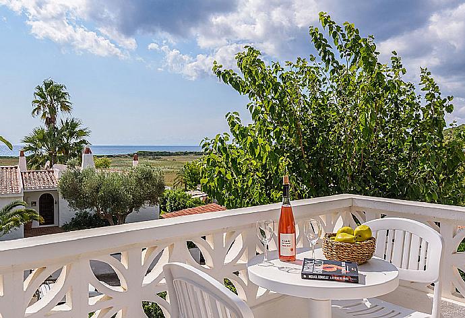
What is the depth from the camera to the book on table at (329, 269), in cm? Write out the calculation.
Edge pixels: (301, 268), (358, 272)
True size parallel to the image plane ≈ 19.2 cm
Apparent size = √((358 − 301)² + (272 − 268)²) = 57 px
Focal length ≈ 440 px
Depth = focal length × true size ÷ apparent size = 440 × 19.2 ÷ 57 = 148.2 cm
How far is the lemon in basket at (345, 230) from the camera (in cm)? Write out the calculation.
Edge pixels: (336, 231), (353, 232)
True size parallel to the image plane ≈ 6.5 cm
Apparent size = √((353 − 336)² + (232 − 231)²) = 17 px
Depth = focal length × true size ÷ apparent size = 440 × 6.5 ÷ 17 = 168.2 cm
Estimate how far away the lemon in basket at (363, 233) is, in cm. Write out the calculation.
Edge pixels: (353, 233), (372, 233)
True size parallel to the image plane ≈ 6.8 cm
Apparent size = 372 − 353 = 19 px
Depth = focal length × true size ÷ apparent size = 440 × 6.8 ÷ 19 = 157.5 cm
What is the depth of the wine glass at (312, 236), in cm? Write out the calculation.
Edge pixels: (313, 218), (313, 258)
True size parallel to the image plane ≈ 15.6 cm
Apparent size = 258 − 218 = 40 px
Depth = focal length × true size ÷ apparent size = 440 × 15.6 ÷ 40 = 171.6 cm
